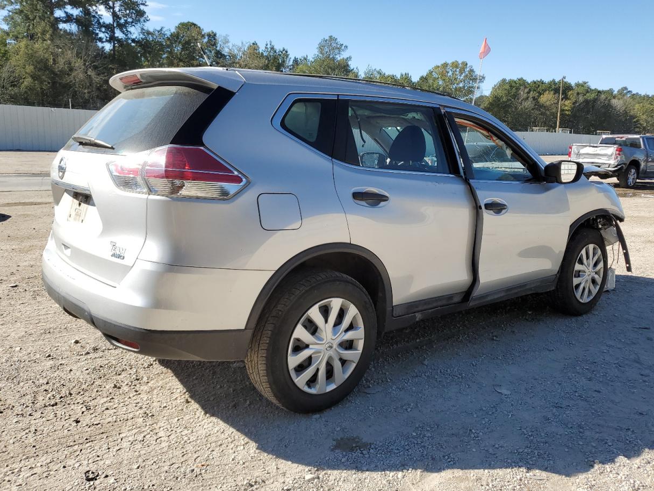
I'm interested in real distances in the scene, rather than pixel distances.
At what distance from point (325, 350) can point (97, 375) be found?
5.02 feet

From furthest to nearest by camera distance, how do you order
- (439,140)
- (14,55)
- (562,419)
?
(14,55) > (439,140) > (562,419)

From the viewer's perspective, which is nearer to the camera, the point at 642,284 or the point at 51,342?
the point at 51,342

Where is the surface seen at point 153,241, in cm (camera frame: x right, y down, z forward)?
(-79, -2, 249)

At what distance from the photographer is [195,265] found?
8.17ft

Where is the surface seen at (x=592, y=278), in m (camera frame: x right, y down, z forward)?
(2.39, 0.29, 4.86)

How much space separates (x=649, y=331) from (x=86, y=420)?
4.36 meters

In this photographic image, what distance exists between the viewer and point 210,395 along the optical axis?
3268mm

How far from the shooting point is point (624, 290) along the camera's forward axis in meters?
5.77

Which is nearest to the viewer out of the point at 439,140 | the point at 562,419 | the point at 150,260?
the point at 150,260

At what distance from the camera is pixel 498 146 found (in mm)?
4141

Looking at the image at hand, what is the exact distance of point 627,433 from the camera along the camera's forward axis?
9.73 ft

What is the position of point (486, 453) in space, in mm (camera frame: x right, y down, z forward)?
(811, 1054, 2754)

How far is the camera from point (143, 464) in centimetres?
257

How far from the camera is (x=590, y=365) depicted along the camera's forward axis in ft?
12.7

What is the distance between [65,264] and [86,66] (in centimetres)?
4891

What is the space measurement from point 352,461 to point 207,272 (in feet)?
3.82

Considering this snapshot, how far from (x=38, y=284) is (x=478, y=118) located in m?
4.23

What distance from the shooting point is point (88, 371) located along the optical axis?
3480mm

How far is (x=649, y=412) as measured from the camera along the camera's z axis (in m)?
3.21

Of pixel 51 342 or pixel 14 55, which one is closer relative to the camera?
pixel 51 342

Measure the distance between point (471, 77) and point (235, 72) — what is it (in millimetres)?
74861
